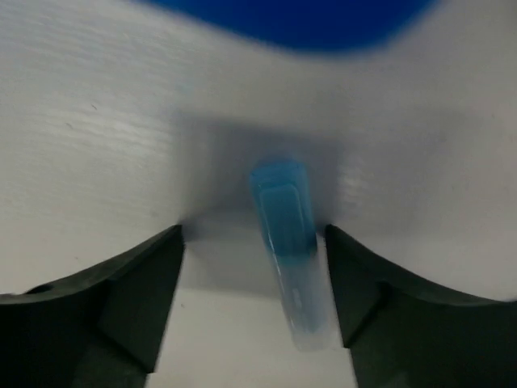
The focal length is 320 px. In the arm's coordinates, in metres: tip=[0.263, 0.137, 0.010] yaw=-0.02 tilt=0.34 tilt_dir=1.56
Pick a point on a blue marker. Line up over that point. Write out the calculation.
Blue marker: at (287, 243)
Spot straight below the gripper: (253, 232)
Error right in the image: about 0.015 m
Error up in the image: about 0.007 m (as if seen from straight overhead; perspective puts the point's pixel below the landing spot)
Image right, in the arm's axes = (cos(yaw), sin(yaw)) = (cos(-0.02), sin(-0.02)) = (1.000, -0.020)
Image up, in the arm's axes = (-sin(yaw), cos(yaw)) = (0.020, 1.000)
Move = error right * image right + error up * image up = 0.015 * (1.000, -0.020) + 0.007 * (0.020, 1.000) = (0.015, 0.007) m
Goal = tip + move = (0.263, 0.137) + (0.015, 0.007) = (0.278, 0.144) m
Length of the move = sqrt(0.015^2 + 0.007^2) = 0.017 m
Lined up already (within 0.02 m)? 0.017 < 0.02, so yes
